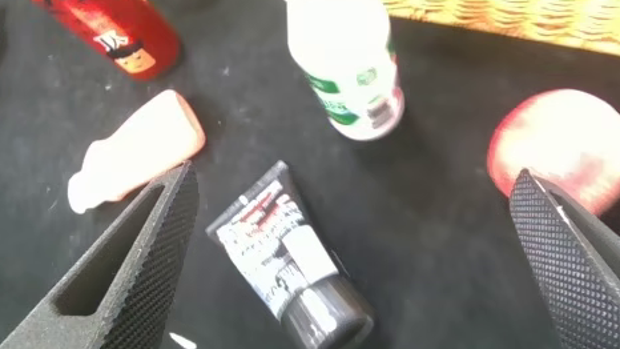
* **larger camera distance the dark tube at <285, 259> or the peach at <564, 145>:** The dark tube.
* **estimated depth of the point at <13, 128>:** 16.4 in.
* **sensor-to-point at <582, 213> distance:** 3.9 in.
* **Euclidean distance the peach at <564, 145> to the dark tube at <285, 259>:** 6.4 in.
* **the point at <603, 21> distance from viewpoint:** 9.8 in.
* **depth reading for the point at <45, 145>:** 15.6 in.
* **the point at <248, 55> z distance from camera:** 14.0 in.
